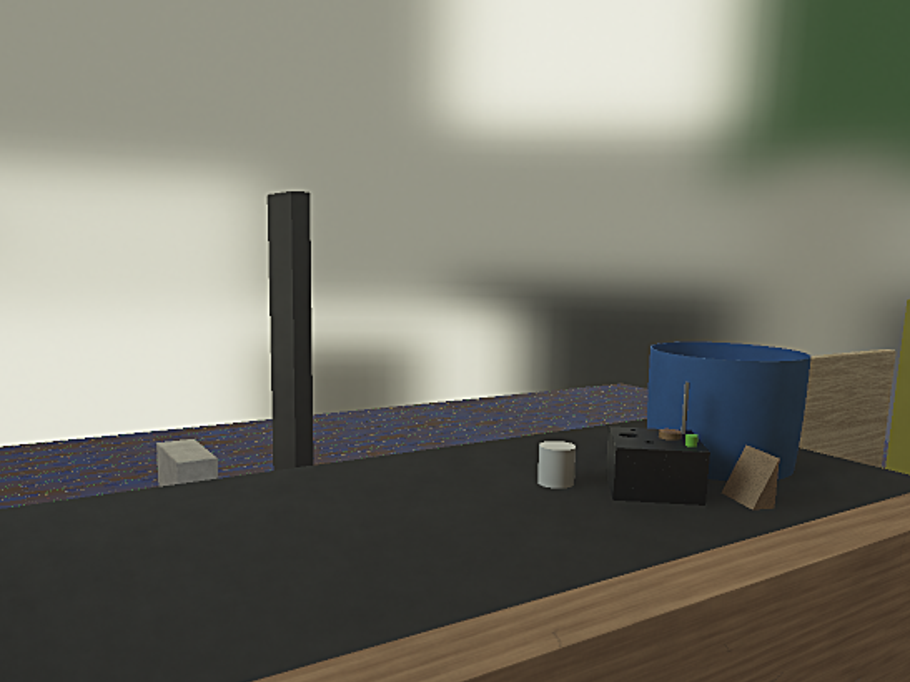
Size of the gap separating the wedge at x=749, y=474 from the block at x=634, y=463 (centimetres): 3cm
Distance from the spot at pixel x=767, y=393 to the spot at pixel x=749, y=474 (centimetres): 12cm
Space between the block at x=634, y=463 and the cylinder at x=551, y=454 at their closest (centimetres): 4cm
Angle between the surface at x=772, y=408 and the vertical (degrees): 1°
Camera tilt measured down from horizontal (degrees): 7°
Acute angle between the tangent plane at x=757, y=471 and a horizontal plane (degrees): 64°
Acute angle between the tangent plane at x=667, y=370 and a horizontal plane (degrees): 90°
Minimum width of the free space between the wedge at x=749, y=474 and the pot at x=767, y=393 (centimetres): 4cm
